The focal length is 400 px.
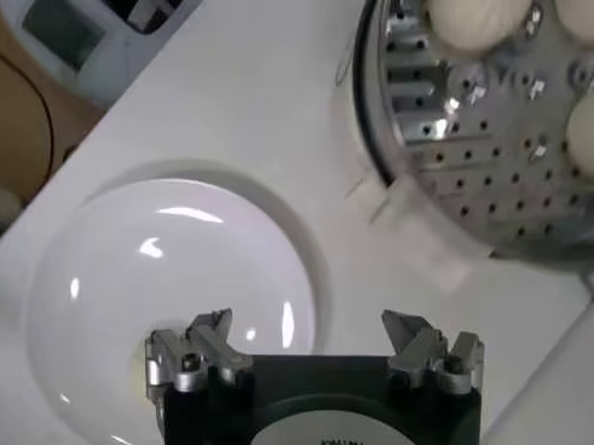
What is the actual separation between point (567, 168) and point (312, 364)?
309mm

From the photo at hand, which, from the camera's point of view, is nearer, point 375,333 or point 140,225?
point 140,225

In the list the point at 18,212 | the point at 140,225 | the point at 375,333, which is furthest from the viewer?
the point at 18,212

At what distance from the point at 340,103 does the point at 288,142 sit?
3.01 inches

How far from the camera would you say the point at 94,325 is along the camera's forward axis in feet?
1.456

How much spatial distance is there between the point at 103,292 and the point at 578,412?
0.567 metres

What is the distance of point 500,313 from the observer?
0.496 meters

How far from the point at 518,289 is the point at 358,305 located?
20.4cm

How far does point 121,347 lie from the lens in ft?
1.473

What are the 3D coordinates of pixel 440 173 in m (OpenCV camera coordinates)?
(0.120, -0.041, 0.332)

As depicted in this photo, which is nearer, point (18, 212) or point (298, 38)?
point (298, 38)

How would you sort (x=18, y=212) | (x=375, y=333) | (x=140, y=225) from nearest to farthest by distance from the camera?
(x=140, y=225)
(x=375, y=333)
(x=18, y=212)

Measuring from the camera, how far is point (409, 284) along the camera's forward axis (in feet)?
1.584

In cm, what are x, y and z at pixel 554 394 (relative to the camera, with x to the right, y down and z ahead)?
(31.4, 21.0, 48.3)

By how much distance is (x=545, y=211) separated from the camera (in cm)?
34.2

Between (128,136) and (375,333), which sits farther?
(375,333)

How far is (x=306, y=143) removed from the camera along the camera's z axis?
463mm

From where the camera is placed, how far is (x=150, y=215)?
0.436 metres

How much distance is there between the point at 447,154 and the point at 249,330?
0.941 feet

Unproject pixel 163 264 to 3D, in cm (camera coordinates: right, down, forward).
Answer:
(-15.2, 4.8, 44.8)

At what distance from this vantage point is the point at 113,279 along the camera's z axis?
17.42 inches

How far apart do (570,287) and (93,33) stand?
1.062 metres

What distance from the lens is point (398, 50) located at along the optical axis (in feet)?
1.053
